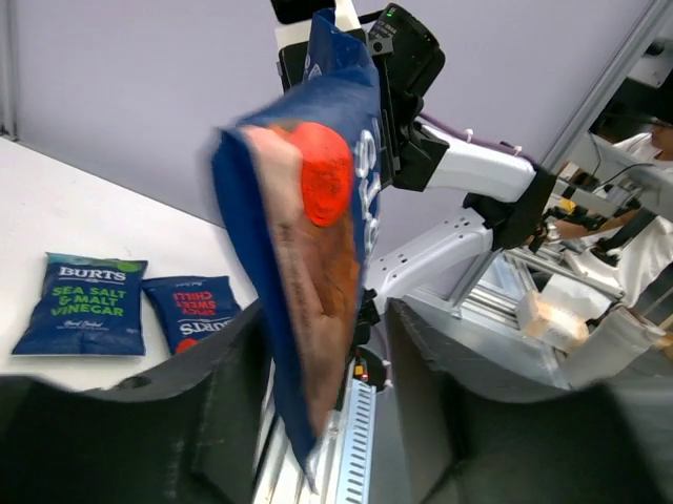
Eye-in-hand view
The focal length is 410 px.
- pixel of the green-label bag: 83,305
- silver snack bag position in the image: not in frame
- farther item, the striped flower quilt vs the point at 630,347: no striped flower quilt in view
